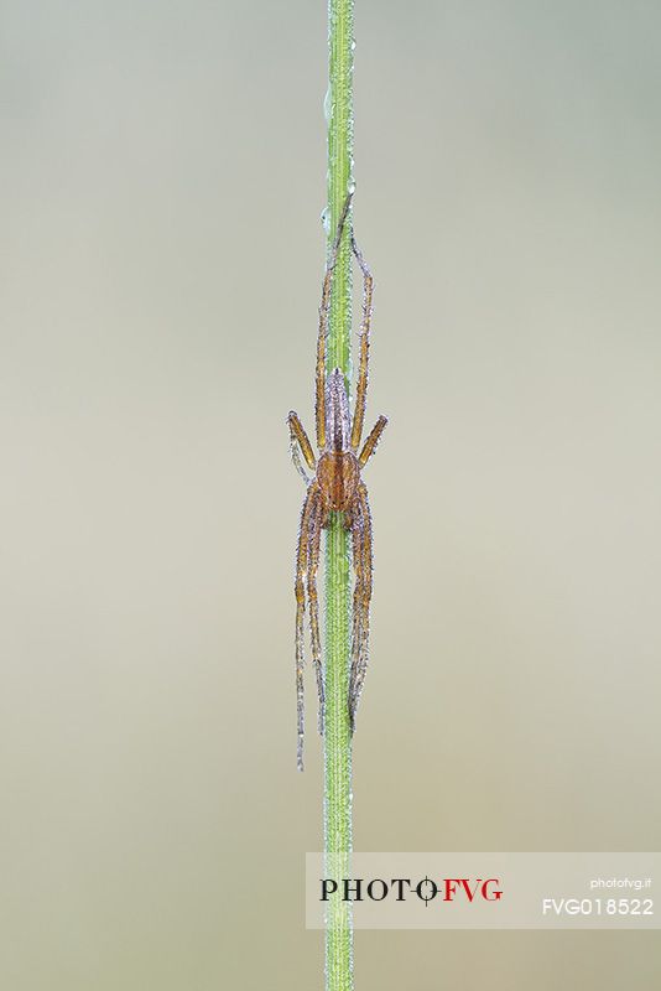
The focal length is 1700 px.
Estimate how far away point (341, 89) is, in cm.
7.7
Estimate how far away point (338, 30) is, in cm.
7.7
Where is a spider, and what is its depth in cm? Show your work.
Location: (332, 496)
Edges: (302, 768), (347, 198)
Span in the image = sqrt((347 - 302)^2 + (768 - 198)^2) = 572 px
True span: about 3.0 cm
Depth = focal length * true span / span in the image = 1700 * 3.0 / 572 = 8.9 cm
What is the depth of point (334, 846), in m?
0.077
